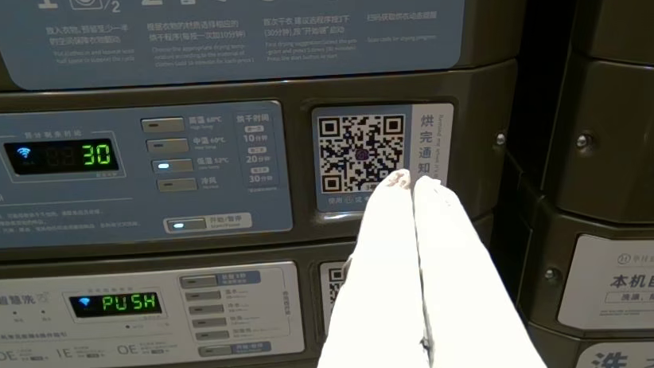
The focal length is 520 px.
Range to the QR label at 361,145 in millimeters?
382 mm

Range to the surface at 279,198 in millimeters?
393 mm

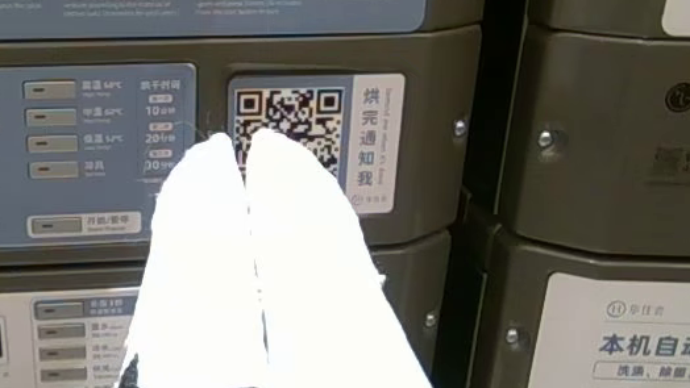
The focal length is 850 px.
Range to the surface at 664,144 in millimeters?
530 mm

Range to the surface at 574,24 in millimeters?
513 mm

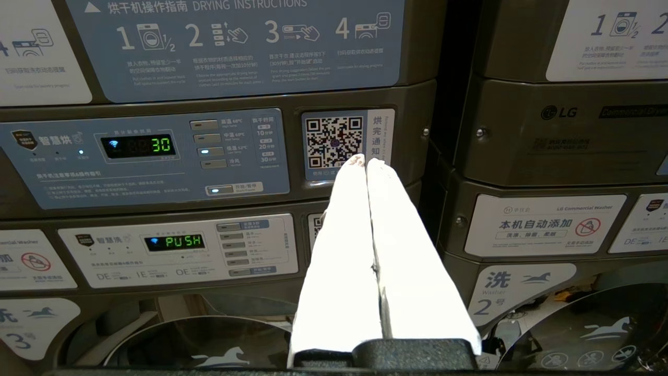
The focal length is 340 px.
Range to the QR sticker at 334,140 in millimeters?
381 mm

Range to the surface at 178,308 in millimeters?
527 mm

